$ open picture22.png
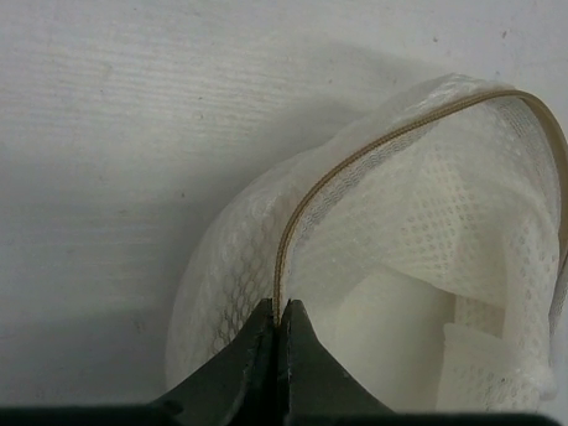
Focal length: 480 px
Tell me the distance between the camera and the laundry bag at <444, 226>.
Looking through the camera, the laundry bag at <444, 226> is about 19.9 cm away.
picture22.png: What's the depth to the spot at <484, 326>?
The spot at <484, 326> is at a depth of 21.0 cm.
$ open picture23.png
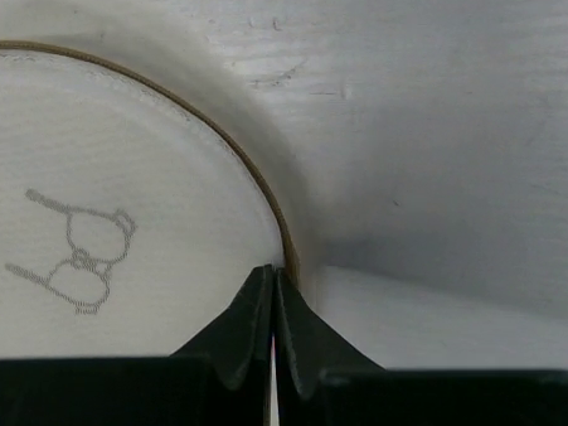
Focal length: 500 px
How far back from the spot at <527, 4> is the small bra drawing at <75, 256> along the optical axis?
The small bra drawing at <75, 256> is farther from the camera than the spot at <527, 4> by 6.9 cm.
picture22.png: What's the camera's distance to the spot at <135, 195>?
The scene depth at the spot at <135, 195> is 15.1 cm.
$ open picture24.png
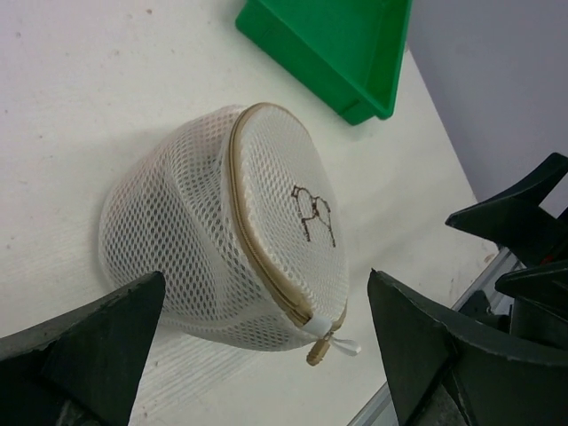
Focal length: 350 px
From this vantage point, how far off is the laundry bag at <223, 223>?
The range from the camera to the laundry bag at <223, 223> is 18.9 cm.
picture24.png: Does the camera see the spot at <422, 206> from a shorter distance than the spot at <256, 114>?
no
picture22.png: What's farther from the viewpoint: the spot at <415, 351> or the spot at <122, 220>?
Of the pair the spot at <415, 351> and the spot at <122, 220>, the one farther out is the spot at <415, 351>.
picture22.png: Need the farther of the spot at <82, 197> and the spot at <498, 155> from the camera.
Depth comparison of the spot at <82, 197> and the spot at <498, 155>: the farther is the spot at <498, 155>.
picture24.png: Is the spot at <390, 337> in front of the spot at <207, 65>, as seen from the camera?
yes
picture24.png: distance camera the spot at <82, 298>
By my estimate, the spot at <82, 298> is 26.0 cm from the camera.
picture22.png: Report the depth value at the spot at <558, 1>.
Seen from the camera, the spot at <558, 1> lies at a depth of 23.6 cm.
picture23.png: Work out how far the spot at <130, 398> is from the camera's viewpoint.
Along the camera's viewing axis, the spot at <130, 398> is 3.2 cm out.
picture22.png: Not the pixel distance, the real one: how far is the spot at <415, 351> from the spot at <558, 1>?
A string stretched from the spot at <415, 351> to the spot at <558, 1> would measure 18.8 cm.
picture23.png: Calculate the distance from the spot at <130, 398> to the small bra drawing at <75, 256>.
The spot at <130, 398> and the small bra drawing at <75, 256> sit about 15.2 cm from each other.
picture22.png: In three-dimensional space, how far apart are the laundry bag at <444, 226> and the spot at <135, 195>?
distance from the laundry bag at <444, 226> to the spot at <135, 195> is roughly 12.3 cm
